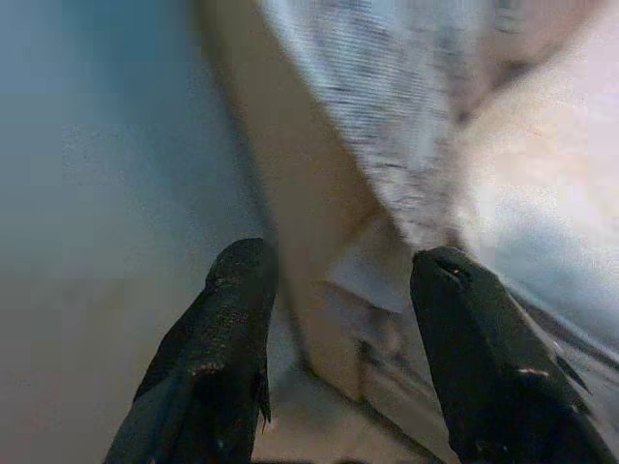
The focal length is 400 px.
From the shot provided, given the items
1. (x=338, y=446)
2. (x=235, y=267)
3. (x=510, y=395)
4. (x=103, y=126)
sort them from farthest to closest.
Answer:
(x=338, y=446) → (x=103, y=126) → (x=235, y=267) → (x=510, y=395)

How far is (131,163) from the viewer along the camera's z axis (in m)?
0.34

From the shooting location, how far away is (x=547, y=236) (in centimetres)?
35.9

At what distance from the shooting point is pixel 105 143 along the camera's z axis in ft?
1.04

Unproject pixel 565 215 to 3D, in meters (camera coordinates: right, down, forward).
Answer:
(0.236, -0.018, 0.362)

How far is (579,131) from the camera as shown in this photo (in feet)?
1.36

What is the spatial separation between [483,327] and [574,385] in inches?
0.57

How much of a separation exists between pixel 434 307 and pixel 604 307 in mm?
341

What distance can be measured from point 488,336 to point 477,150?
396 mm

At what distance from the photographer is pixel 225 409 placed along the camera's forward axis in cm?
6.3

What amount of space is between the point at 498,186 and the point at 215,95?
0.935 feet

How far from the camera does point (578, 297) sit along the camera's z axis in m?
0.34

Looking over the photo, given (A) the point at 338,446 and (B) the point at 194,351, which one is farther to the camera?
(A) the point at 338,446

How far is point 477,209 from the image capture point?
37.9 cm

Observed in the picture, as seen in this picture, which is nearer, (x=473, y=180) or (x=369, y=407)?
(x=473, y=180)

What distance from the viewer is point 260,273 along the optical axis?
0.08m

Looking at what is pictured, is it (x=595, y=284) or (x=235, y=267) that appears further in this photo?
(x=595, y=284)

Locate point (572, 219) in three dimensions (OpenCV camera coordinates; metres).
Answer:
(0.240, -0.014, 0.360)

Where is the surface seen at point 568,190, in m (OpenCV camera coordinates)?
(0.246, -0.042, 0.373)

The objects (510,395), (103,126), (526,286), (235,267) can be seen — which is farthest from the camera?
(526,286)

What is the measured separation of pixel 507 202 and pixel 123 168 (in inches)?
13.80

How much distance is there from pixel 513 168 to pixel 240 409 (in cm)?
40.7

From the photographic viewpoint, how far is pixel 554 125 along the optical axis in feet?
1.39
